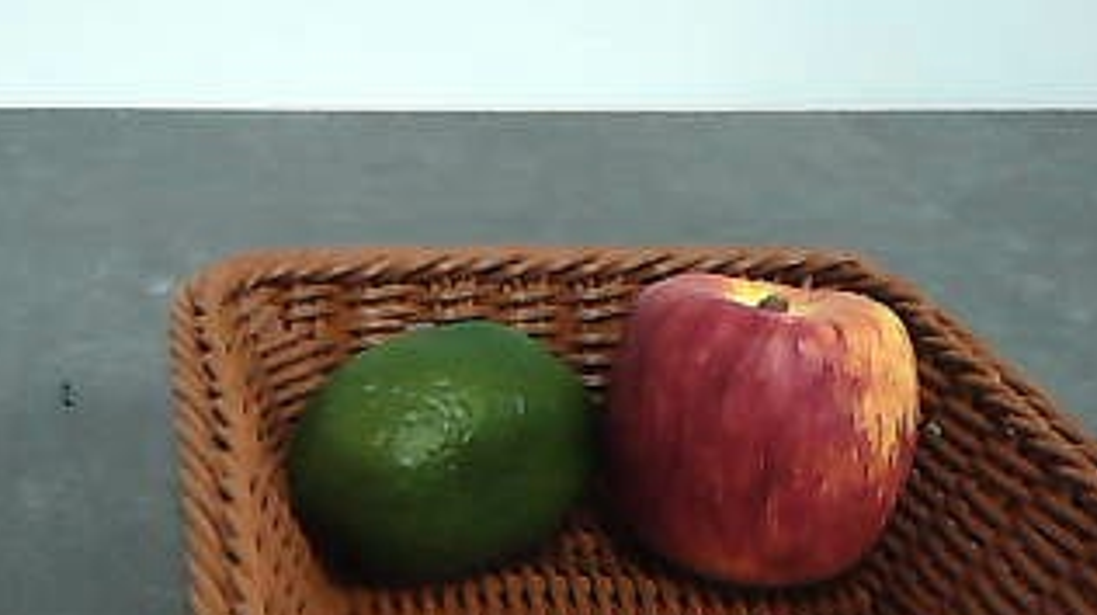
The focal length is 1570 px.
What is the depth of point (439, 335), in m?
0.372
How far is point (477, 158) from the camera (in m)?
0.694
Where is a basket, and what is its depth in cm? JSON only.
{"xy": [1036, 575], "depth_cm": 33.5}
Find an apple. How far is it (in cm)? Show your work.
Position in the image: (765, 404)
Edges: (607, 413), (910, 452)
Size in the image = √((910 - 607)² + (452 - 413)²) = 305 px
Real size ≈ 6.7 cm
Depth = focal length × real size / size in the image = 1570 × 6.7 / 305 = 34.5 cm
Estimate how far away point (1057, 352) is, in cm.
53.7
